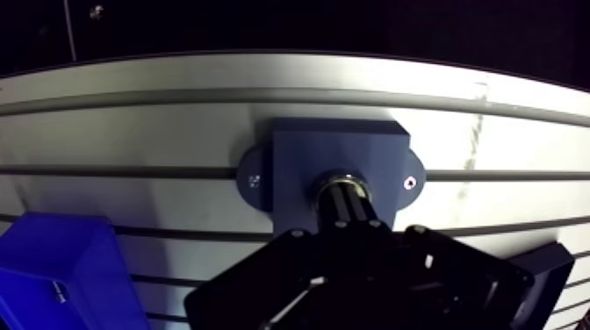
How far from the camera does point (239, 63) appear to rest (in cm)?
18.0

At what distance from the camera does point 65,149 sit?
202 millimetres

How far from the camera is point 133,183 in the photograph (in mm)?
214

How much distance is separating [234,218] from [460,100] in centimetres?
16.9

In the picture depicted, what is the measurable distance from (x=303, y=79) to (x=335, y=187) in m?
0.06

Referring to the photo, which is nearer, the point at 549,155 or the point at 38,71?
the point at 38,71

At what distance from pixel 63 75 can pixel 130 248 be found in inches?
5.46

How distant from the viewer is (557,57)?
964mm

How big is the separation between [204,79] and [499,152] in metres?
0.20

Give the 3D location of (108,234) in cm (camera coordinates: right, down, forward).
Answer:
(-12.9, 4.9, 22.2)

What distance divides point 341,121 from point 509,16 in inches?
47.45

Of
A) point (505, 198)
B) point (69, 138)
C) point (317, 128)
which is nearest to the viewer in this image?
point (317, 128)

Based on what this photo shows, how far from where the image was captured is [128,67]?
17.9 centimetres

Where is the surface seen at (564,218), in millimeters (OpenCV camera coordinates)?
(264, 47, 231)

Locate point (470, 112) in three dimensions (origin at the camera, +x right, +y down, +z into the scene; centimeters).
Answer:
(12.2, -3.6, 19.3)

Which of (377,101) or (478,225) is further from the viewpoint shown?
(478,225)

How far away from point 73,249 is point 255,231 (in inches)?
5.00

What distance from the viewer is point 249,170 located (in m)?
0.20

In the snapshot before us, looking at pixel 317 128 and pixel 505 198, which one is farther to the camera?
pixel 505 198

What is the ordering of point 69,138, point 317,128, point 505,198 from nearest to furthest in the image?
point 317,128 < point 69,138 < point 505,198

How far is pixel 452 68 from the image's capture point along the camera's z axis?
179 millimetres

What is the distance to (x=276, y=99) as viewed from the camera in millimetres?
194

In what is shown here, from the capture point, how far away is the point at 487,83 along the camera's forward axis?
18.2 cm
